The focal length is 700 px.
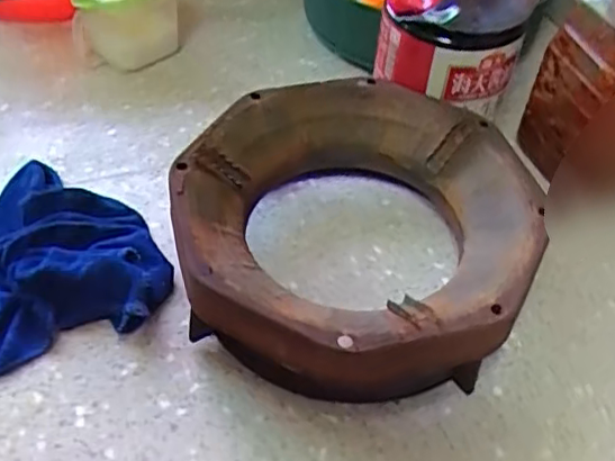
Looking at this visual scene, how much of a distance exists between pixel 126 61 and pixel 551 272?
40.5cm

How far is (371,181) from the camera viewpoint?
57.7cm

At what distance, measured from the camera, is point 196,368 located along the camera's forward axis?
45.1 centimetres

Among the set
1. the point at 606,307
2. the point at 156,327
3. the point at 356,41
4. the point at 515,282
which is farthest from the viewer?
the point at 356,41

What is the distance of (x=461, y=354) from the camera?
409mm

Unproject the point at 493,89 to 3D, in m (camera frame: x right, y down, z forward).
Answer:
(0.145, -0.110, 0.544)

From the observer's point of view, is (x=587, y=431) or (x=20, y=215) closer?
(x=587, y=431)

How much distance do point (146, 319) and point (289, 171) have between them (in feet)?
0.525

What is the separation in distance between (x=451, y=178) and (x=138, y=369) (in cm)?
25.8

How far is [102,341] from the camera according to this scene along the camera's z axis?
1.503 feet

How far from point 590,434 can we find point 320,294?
196mm

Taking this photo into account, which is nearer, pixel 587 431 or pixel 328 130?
pixel 587 431

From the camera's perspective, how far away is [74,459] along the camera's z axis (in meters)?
0.407

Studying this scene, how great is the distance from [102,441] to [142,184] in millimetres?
207

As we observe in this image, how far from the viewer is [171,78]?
24.27 inches

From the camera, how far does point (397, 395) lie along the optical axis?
17.45 inches

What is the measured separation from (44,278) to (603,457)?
0.374 metres

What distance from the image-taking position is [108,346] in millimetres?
455

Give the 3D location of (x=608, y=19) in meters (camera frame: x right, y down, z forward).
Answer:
(0.213, -0.149, 0.494)

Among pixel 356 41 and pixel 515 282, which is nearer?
pixel 515 282

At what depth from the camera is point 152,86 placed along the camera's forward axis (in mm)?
595

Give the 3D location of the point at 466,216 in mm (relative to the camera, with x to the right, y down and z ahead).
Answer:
(112, -10, 493)

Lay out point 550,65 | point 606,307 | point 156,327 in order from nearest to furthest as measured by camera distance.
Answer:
point 156,327
point 606,307
point 550,65
